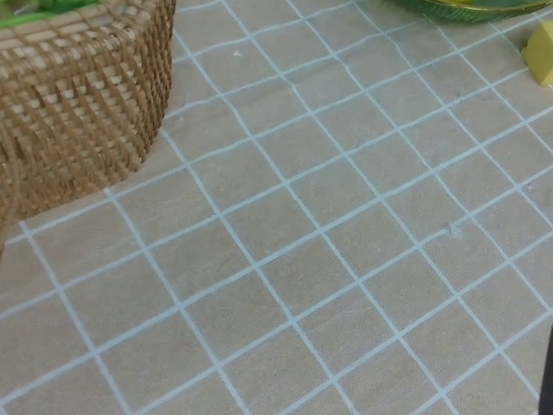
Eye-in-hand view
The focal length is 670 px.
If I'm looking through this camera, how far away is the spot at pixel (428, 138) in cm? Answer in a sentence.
The z-distance from the camera to the spot at pixel (428, 138) is 47.6 cm.
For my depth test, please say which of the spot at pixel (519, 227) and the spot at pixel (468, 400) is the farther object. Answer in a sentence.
Of the two, the spot at pixel (519, 227) and the spot at pixel (468, 400), the farther is the spot at pixel (519, 227).
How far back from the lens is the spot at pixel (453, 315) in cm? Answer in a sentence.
The camera's distance to the spot at pixel (453, 315) comes out to 40.1 cm.
